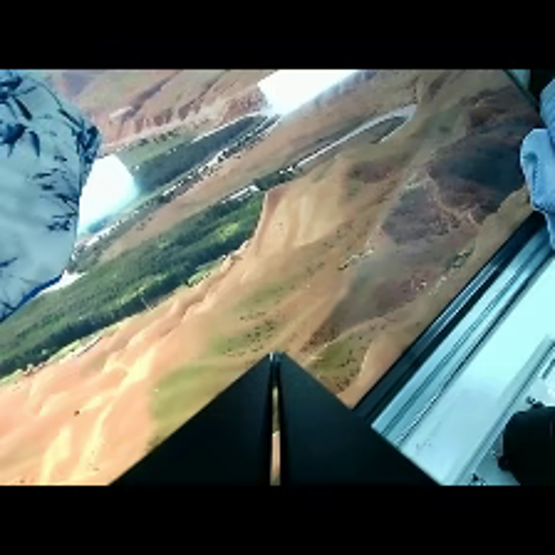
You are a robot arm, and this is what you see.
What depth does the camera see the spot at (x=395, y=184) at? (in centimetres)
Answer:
84.6 centimetres
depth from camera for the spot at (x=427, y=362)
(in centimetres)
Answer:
77.7 centimetres
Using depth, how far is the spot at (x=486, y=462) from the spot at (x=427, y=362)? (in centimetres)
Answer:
13.9 centimetres
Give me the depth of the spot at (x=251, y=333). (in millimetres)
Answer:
683 millimetres
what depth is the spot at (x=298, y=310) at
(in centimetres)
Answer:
71.8 centimetres
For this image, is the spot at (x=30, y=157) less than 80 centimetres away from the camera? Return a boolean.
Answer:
true
